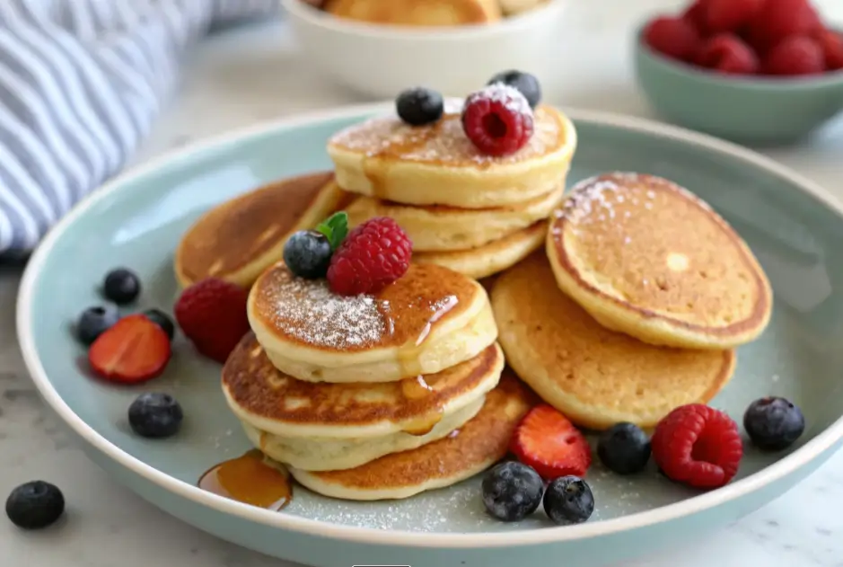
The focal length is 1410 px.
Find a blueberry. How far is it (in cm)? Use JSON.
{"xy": [512, 491], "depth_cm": 33.8}
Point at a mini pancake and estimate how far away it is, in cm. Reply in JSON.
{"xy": [349, 409], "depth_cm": 34.8}
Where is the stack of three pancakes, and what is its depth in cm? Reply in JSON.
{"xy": [373, 382], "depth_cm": 35.2}
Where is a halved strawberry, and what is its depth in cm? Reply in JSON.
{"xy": [551, 444], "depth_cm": 35.9}
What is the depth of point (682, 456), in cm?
34.5
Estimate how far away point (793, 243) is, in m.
0.435
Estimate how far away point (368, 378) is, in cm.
34.8
